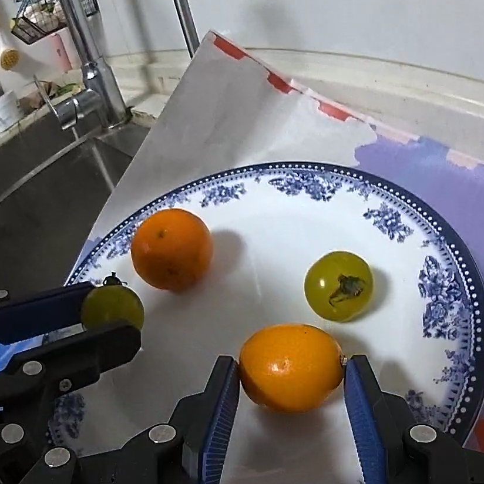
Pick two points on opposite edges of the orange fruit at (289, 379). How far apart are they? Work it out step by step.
True size ~ 3.0 cm
Edge pixels: (287, 413), (293, 324)
Size in pixels = sqrt((293 - 287)**2 + (413 - 324)**2) = 89 px
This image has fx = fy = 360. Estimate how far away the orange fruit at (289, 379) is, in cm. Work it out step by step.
Depth = focal length * true size / size in pixels = 360 * 3.0 / 89 = 12.1 cm
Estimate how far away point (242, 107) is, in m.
0.251
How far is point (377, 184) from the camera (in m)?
0.200
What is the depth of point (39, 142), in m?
0.575
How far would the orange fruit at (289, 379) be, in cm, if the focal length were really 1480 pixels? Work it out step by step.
Depth = focal length * true size / size in pixels = 1480 * 3.0 / 89 = 49.9 cm
